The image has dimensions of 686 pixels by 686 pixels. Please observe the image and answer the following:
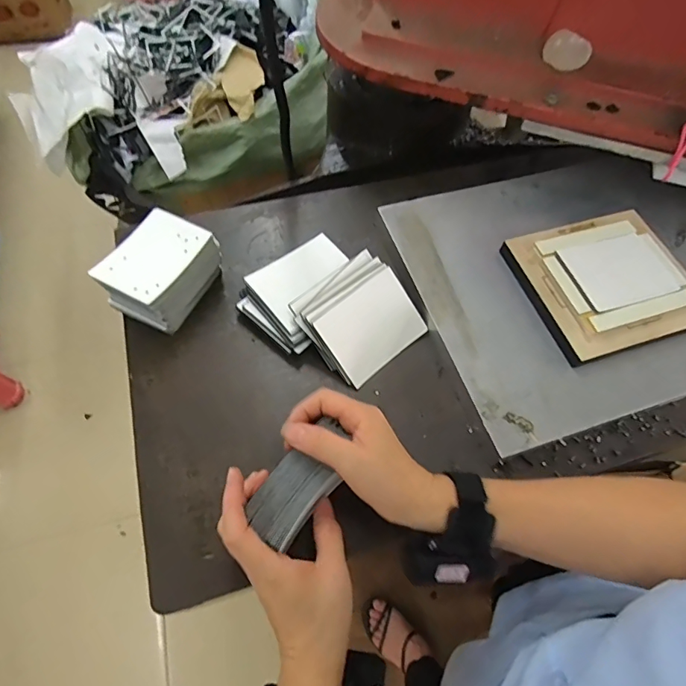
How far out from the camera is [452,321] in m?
0.469

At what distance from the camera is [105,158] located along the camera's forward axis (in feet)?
3.248

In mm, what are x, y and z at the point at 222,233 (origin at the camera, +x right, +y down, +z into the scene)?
(-144, -131, 530)

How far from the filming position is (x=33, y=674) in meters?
1.161

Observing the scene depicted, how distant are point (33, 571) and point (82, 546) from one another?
0.444ft

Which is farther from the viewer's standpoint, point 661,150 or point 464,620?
point 464,620

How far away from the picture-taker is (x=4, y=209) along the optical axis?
5.730ft

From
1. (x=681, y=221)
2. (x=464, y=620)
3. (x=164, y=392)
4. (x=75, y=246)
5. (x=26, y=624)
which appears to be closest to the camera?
(x=164, y=392)

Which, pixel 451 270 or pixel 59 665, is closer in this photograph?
pixel 451 270

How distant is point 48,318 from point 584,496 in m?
1.753

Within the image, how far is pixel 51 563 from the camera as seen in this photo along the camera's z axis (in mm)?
1338

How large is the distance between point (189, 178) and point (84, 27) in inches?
17.24

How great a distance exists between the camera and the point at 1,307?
5.215 feet

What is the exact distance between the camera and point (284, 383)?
464 mm

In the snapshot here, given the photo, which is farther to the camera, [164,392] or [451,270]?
[451,270]

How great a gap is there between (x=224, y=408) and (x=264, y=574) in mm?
179

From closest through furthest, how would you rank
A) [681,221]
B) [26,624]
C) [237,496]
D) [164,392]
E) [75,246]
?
[237,496] < [164,392] < [681,221] < [26,624] < [75,246]

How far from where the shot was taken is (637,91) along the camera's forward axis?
0.505 m

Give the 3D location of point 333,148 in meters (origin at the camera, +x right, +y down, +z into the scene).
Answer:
(-0.015, -0.313, 0.717)

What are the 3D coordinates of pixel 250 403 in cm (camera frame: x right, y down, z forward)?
(-9.4, 6.1, 45.2)

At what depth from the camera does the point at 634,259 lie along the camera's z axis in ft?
1.607

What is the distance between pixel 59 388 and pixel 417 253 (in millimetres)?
1490

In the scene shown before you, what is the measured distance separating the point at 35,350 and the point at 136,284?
140.5 cm
